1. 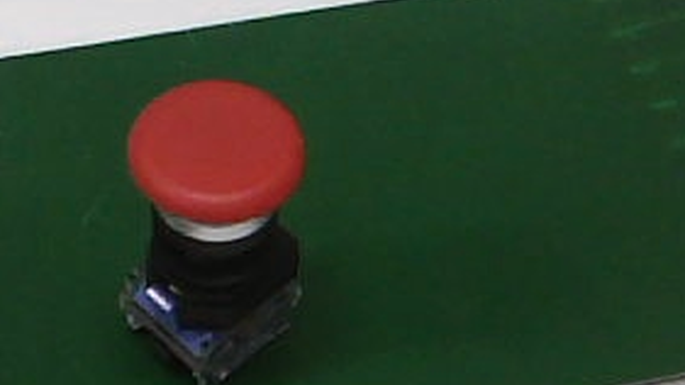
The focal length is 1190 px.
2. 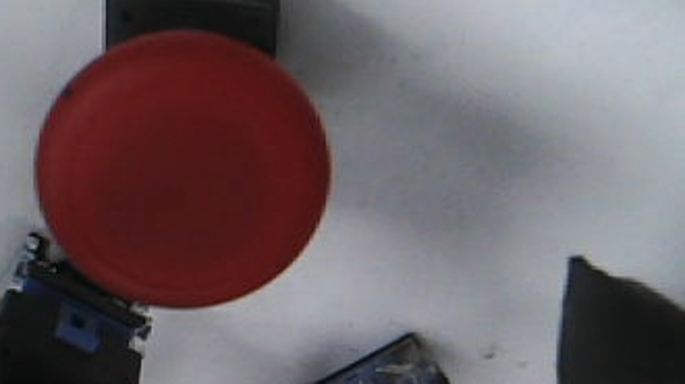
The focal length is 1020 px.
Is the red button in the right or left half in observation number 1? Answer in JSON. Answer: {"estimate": "left"}
